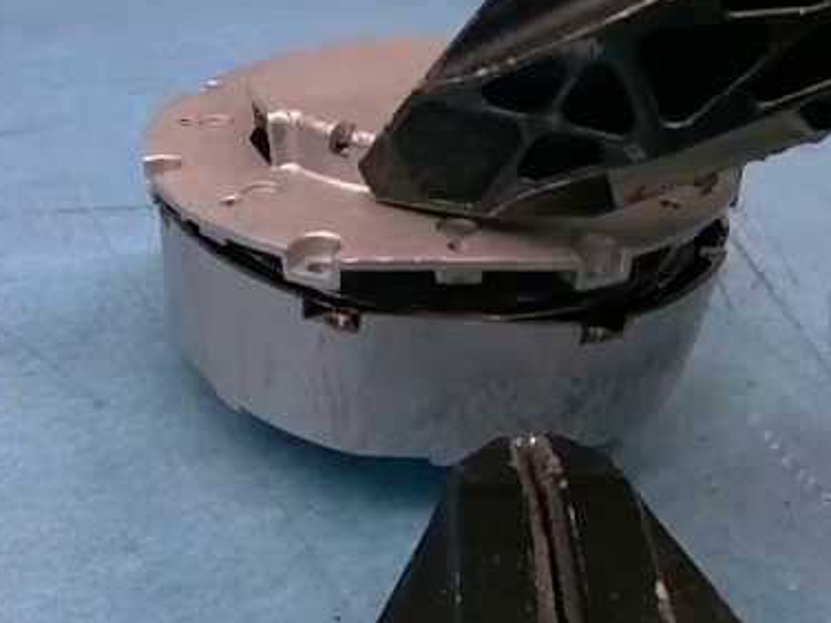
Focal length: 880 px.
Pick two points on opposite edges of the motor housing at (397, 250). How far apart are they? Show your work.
Real size ≈ 8.2 cm
Endpoints: (143, 136), (677, 376)
Apparent size = √((677 - 143)² + (376 - 136)²) = 585 px
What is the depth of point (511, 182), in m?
0.096
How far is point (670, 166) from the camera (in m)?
0.087
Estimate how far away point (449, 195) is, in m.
0.101
